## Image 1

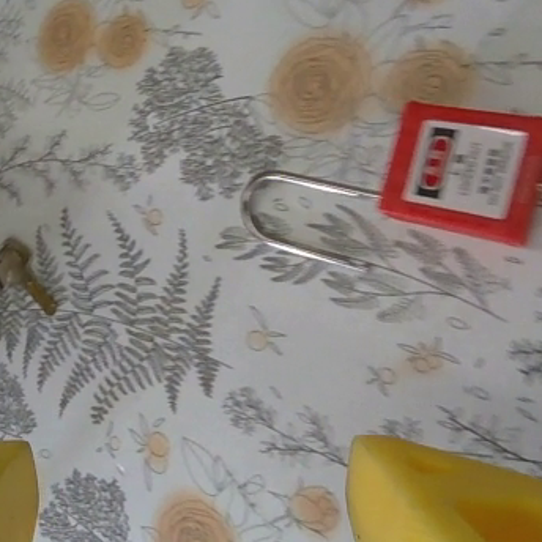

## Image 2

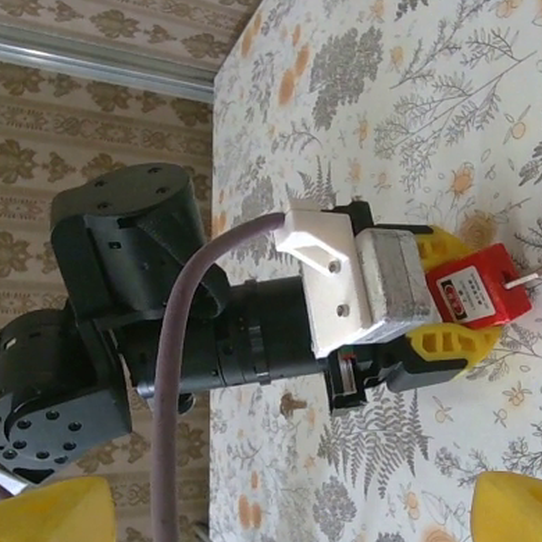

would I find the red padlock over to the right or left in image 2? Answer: right
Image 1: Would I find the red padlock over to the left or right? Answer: right
